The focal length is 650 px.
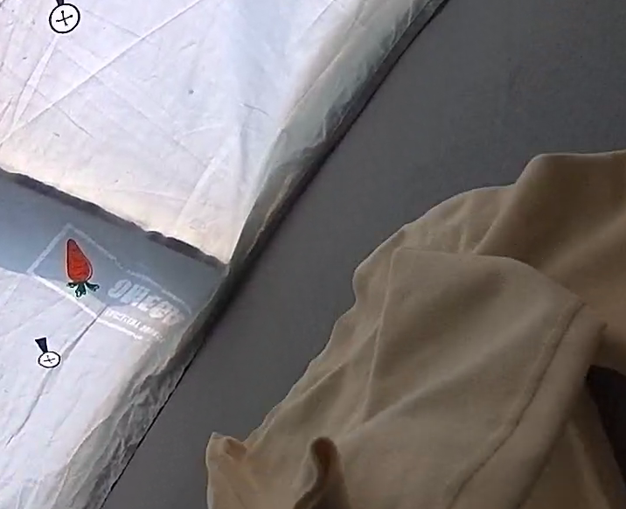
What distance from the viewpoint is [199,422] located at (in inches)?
24.49

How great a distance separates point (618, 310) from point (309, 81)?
0.44 meters

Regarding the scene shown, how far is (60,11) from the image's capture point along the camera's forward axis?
1.679ft

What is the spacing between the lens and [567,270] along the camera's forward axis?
268 millimetres

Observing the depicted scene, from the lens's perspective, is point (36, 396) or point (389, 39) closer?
point (389, 39)

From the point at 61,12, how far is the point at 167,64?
4.24 inches

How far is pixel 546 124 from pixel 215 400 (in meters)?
0.40

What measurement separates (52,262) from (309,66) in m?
0.33

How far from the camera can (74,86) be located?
55.2 centimetres

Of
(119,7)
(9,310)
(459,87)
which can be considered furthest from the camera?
(9,310)

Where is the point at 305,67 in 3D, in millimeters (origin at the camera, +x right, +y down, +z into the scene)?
(-7, -178, 603)

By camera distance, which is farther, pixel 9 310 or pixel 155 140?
pixel 9 310

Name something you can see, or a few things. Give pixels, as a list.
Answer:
- shirt (436,400)

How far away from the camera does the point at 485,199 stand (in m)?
0.35

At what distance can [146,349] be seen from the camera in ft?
2.43

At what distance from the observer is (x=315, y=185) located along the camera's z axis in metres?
0.62

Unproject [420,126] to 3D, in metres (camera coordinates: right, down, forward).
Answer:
(0.080, -0.098, 0.484)

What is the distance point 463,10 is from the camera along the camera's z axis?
508 mm
